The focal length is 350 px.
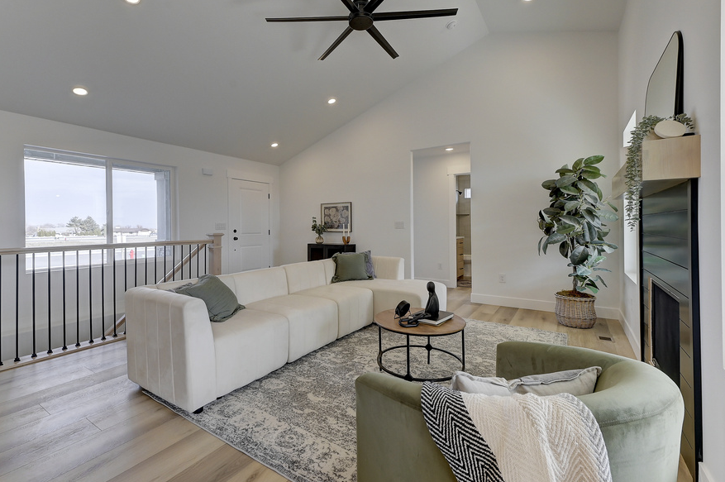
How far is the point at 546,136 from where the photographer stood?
15.0 feet

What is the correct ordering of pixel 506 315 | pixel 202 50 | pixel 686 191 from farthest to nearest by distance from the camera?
1. pixel 506 315
2. pixel 202 50
3. pixel 686 191

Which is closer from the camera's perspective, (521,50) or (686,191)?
(686,191)

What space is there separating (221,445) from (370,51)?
14.9ft

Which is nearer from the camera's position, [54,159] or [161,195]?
[54,159]

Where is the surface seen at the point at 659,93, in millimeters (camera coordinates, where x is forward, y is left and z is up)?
(2211, -1814, 907)

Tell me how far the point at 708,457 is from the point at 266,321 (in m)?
2.41

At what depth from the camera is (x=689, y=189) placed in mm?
1663

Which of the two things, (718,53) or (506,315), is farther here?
(506,315)

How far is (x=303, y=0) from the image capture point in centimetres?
351

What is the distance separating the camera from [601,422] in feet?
2.73

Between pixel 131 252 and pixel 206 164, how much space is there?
6.15 ft

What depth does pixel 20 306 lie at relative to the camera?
151 inches

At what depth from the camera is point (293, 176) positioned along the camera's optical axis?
7079 mm

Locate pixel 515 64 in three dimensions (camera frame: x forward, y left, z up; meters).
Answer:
(4.75, -2.05, 2.39)

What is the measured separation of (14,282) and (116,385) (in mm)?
2556

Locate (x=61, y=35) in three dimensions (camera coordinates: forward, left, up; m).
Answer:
(2.99, 2.72, 1.85)

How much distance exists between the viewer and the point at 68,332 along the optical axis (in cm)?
428

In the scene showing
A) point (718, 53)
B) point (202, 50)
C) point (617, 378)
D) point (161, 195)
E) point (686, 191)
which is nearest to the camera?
point (617, 378)

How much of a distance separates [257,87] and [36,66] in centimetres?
224

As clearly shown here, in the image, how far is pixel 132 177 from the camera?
4.96 m

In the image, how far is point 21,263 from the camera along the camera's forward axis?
3.81 m

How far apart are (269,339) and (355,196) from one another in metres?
4.01
